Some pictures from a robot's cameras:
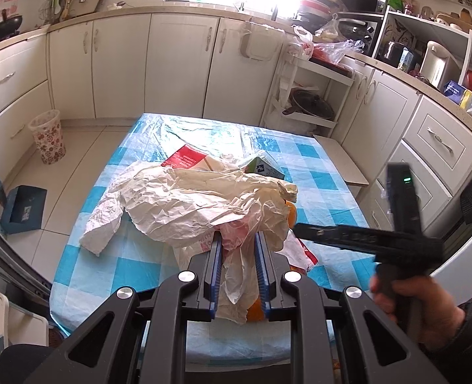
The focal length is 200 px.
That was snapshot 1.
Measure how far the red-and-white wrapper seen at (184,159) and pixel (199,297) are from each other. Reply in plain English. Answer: approx 21.9 centimeters
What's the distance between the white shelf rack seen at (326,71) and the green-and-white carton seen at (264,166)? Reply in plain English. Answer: 88.3 centimeters or so.
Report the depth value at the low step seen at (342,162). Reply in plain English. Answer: It's about 86.1 centimeters away.
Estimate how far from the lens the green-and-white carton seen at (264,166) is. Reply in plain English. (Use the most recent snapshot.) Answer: It's roughly 23.8 centimeters from the lens.
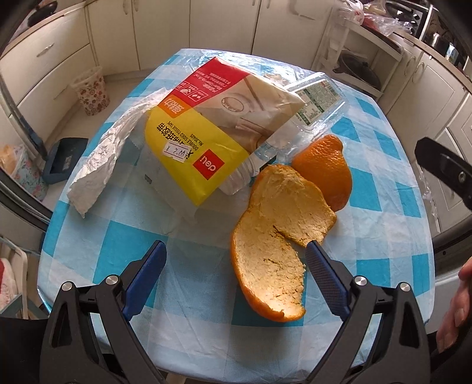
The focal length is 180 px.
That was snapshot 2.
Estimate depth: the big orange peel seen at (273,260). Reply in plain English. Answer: It's 12.4 centimeters away.
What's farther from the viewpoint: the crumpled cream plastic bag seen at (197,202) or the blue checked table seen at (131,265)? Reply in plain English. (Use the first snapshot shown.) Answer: the blue checked table
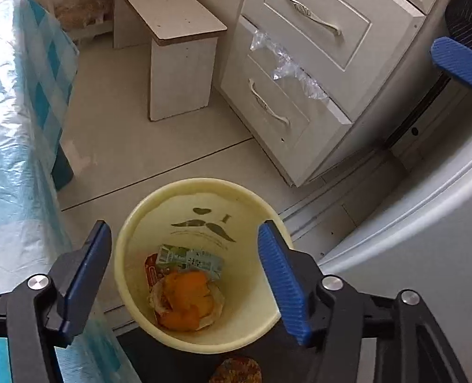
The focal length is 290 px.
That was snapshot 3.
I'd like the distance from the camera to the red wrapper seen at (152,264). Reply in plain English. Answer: Maybe 48.7 centimeters.
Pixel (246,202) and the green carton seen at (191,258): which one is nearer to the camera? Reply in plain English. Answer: Closer: pixel (246,202)
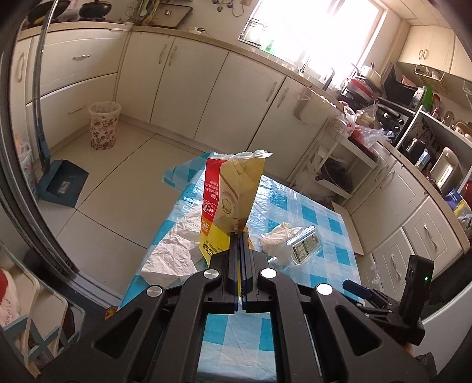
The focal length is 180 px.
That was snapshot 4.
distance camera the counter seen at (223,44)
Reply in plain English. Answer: 80.7 centimeters from the camera.
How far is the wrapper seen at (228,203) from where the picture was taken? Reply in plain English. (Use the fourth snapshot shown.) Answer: I'd say 11.8 centimeters.
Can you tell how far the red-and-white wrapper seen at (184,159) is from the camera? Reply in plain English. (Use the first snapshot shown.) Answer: Estimated at 26.5 centimeters.
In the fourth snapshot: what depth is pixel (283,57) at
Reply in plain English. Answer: Somewhere near 123.3 centimeters.
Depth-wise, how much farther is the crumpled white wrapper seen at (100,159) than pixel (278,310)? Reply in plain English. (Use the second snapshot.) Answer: That's about 4.6 centimeters.
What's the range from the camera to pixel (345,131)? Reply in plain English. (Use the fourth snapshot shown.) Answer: The camera is 85.3 centimeters from pixel (345,131).
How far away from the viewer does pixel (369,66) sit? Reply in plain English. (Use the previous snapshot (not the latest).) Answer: Close to 36.9 centimeters.
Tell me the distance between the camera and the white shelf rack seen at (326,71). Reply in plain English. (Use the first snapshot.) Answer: Estimated at 79.7 centimeters.
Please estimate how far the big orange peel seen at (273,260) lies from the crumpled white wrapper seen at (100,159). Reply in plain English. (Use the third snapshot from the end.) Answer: approx 16.1 centimeters
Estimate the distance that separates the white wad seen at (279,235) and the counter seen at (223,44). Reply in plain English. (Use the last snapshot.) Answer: The distance is about 107.2 centimeters.
